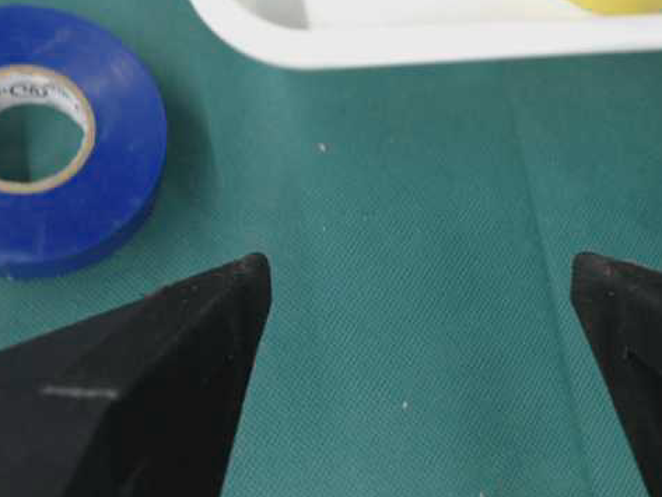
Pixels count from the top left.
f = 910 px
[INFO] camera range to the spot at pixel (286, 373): 25.9 cm
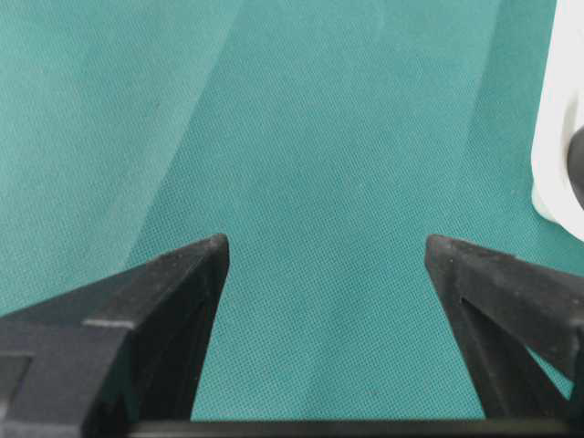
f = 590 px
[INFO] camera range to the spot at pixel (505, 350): 12.4 cm
